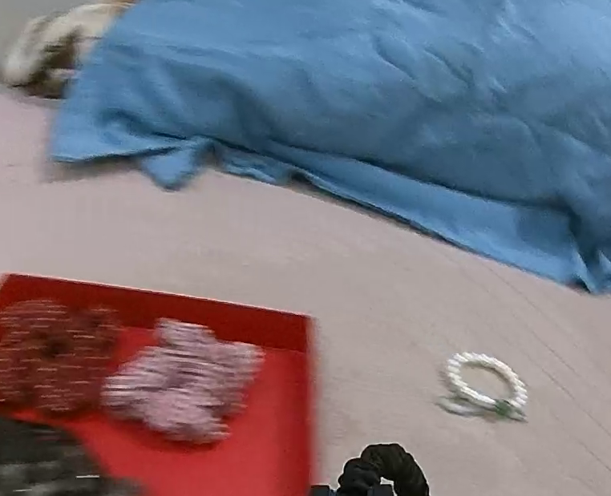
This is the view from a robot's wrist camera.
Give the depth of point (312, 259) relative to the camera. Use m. 0.465 m or so.
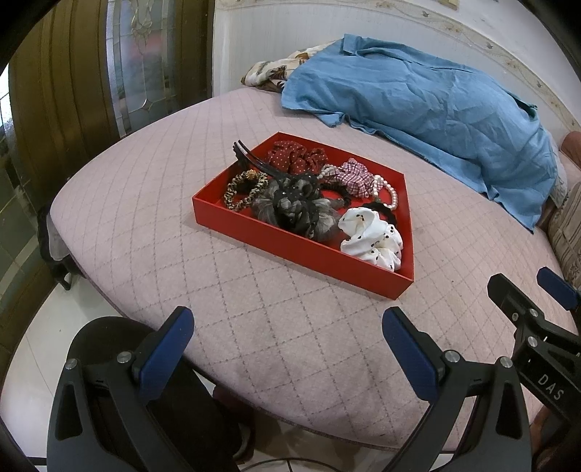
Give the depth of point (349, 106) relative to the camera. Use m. 0.544 m or so.
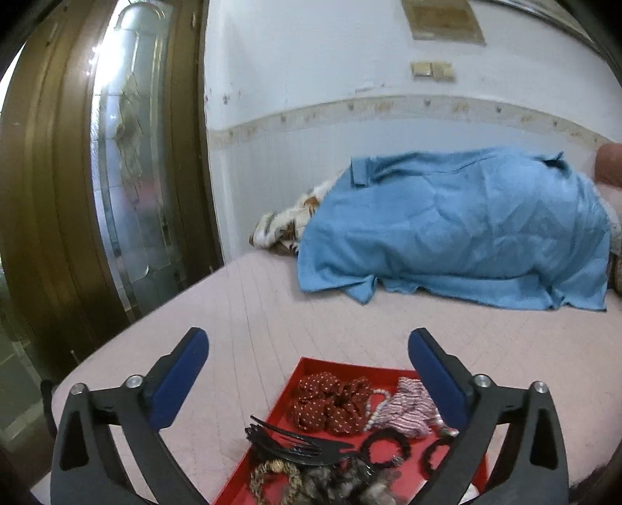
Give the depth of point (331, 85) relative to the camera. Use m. 0.774 m or so.
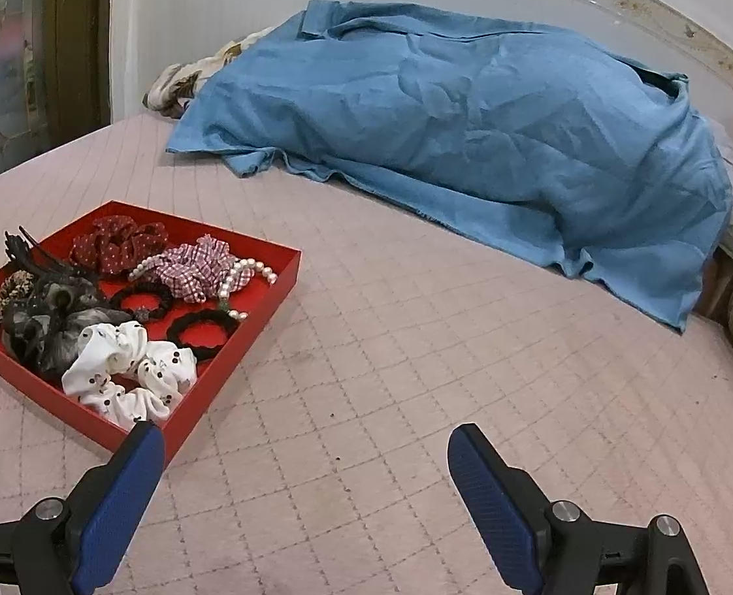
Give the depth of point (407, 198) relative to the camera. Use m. 0.600 m or so.
